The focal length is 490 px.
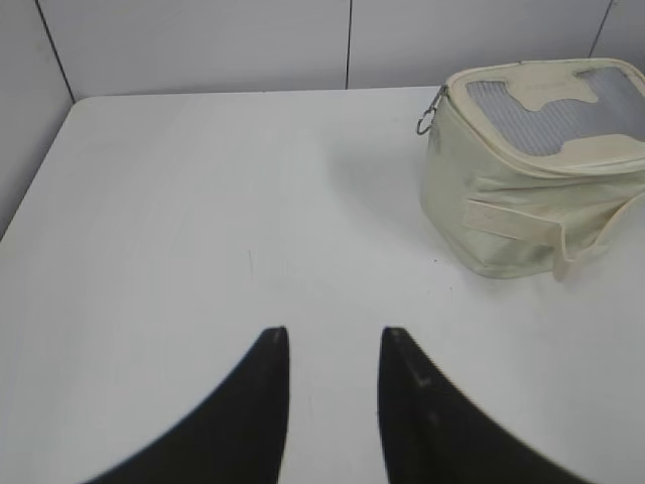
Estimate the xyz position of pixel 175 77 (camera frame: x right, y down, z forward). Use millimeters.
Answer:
(-211, -213, 717)

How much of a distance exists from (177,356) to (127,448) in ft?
0.25

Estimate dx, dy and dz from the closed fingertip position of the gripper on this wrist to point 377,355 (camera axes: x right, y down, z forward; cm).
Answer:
(4.4, 7.4, 29.8)

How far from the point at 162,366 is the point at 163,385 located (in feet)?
0.06

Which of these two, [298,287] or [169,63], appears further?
[169,63]

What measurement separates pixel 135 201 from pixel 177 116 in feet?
0.57

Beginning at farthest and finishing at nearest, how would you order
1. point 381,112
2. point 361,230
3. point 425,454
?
point 381,112
point 361,230
point 425,454

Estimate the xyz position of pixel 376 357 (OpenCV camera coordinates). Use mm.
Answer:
(45, 111, 417)

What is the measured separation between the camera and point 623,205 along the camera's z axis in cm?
42.6

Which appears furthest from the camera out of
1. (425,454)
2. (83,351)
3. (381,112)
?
(381,112)

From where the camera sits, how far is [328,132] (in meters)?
0.65

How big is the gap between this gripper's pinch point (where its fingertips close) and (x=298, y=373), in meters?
0.30

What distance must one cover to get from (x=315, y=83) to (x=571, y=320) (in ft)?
1.61

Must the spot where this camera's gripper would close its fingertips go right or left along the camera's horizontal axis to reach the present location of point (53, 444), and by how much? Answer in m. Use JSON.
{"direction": "left", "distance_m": 0.199}

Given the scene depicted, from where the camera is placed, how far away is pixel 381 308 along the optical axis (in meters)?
0.45

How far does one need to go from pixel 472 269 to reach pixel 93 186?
0.43 metres

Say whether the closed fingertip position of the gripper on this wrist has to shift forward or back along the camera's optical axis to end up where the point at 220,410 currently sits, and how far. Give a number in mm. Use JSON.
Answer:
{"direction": "back", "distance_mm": 39}

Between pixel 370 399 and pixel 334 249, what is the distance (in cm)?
16.1

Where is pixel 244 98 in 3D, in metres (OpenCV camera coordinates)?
(-0.112, -0.182, 0.711)

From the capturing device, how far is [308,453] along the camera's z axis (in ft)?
1.19

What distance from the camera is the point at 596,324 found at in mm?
443

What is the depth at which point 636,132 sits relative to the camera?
1.336ft

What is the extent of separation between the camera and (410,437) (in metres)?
0.08

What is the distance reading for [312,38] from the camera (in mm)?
710

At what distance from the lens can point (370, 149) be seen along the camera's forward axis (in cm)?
62.6

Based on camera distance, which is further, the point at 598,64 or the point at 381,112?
the point at 381,112

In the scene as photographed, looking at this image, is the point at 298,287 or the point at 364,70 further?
the point at 364,70
